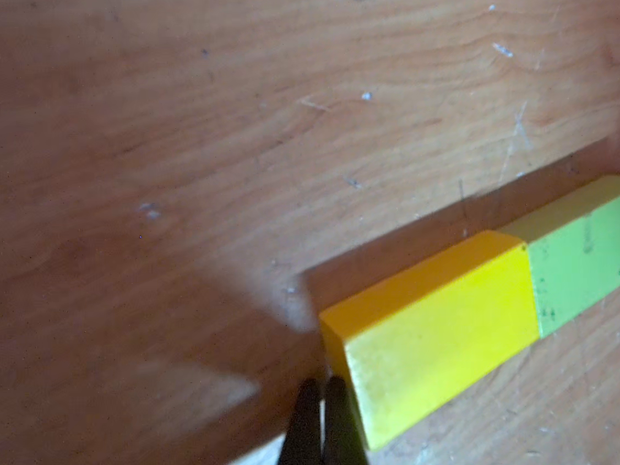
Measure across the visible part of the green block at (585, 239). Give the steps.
Physical size ≈ 3.1 cm
Opposite edges: (564, 196), (611, 290)
Size in pixels = √((611 − 564)² + (290 − 196)²) = 105 px
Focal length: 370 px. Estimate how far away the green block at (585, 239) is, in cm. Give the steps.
Depth = focal length × physical size / size in pixels = 370 × 3.1 / 105 = 10.9 cm
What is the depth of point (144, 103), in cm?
7.1
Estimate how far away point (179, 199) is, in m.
0.07
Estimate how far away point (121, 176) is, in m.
0.07
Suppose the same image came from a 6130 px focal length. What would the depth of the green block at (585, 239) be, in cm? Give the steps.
Depth = focal length × physical size / size in pixels = 6130 × 3.1 / 105 = 181.0 cm
